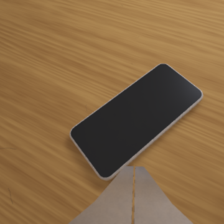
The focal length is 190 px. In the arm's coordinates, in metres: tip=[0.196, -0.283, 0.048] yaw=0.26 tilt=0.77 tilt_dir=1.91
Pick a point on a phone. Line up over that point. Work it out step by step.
Phone: pixel (134, 120)
Spot straight below the gripper: (140, 185)
Error right in the picture ≈ -0.009 m
Error up in the picture ≈ 0.069 m
Picture right, in the arm's axes = (cos(yaw), sin(yaw)) = (cos(0.26), sin(0.26)) = (0.966, 0.257)
Picture up, in the arm's axes = (-sin(yaw), cos(yaw)) = (-0.257, 0.966)
Move = error right × picture right + error up × picture up = -0.009 × (0.966, 0.257) + 0.069 × (-0.257, 0.966) = (-0.026, 0.064) m
Goal = tip + move = (0.196, -0.283) + (-0.026, 0.064) = (0.170, -0.219) m
Distance to move = √((-0.026)² + 0.064²) = 0.069 m
Already lined up (within 0.02 m)? 0.069 ≥ 0.02, so no
